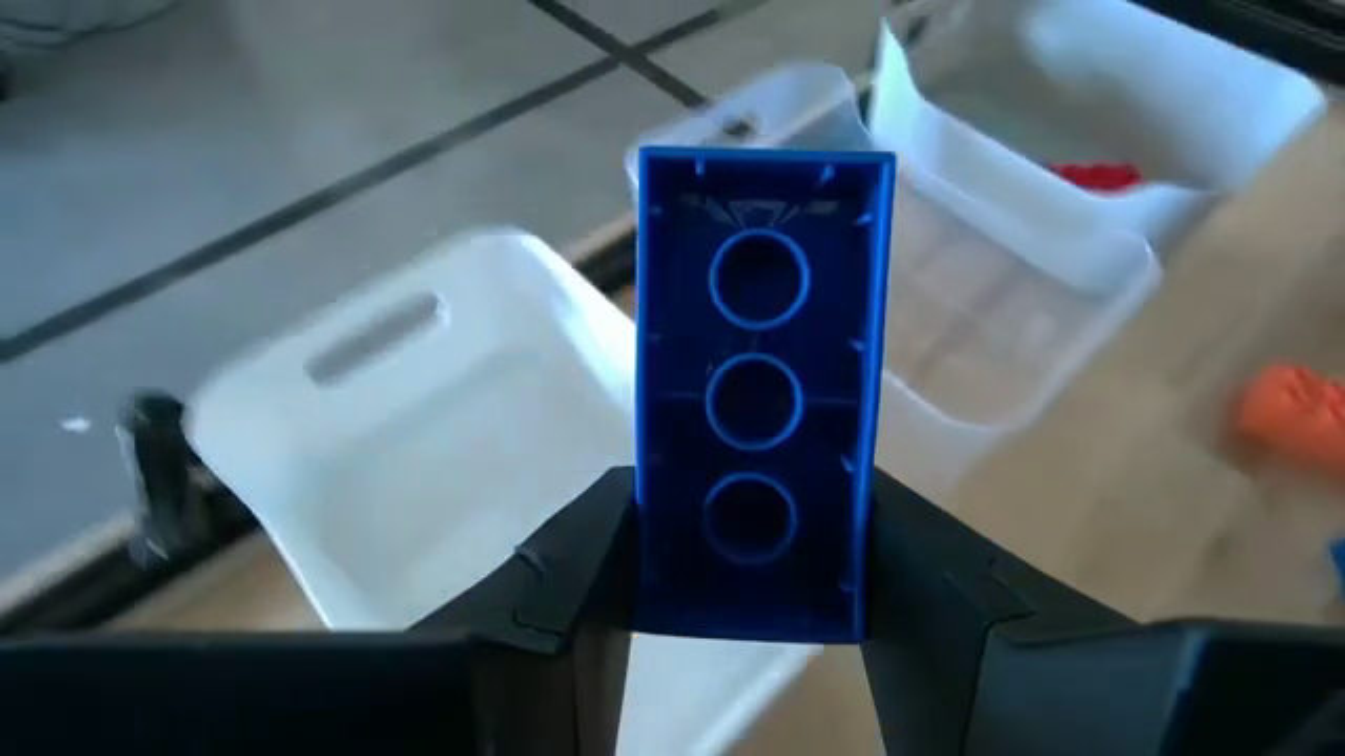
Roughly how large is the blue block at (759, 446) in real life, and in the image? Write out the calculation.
Actual span ≈ 6.2 cm
Edges: (755, 638), (767, 151)
Span in pixels = √((767 - 755)² + (638 - 151)²) = 487 px
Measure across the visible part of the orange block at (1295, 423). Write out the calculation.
Actual span ≈ 4.0 cm
Edges: (1284, 456), (1314, 373)
Span in pixels = √((1314 - 1284)² + (456 - 373)²) = 88 px
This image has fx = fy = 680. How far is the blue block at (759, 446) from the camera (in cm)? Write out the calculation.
Distance from the camera = focal length · actual span / span in pixels = 680 · 6.2 / 487 = 8.7 cm
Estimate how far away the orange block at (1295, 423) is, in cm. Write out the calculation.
Distance from the camera = focal length · actual span / span in pixels = 680 · 4.0 / 88 = 30.9 cm
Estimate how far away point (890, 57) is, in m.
0.378
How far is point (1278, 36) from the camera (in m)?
0.503
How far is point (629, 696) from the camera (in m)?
0.248
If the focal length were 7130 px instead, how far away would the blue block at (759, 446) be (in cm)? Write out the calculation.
Distance from the camera = focal length · actual span / span in pixels = 7130 · 6.2 / 487 = 90.8 cm
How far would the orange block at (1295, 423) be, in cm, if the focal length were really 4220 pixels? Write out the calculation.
Distance from the camera = focal length · actual span / span in pixels = 4220 · 4.0 / 88 = 191.8 cm
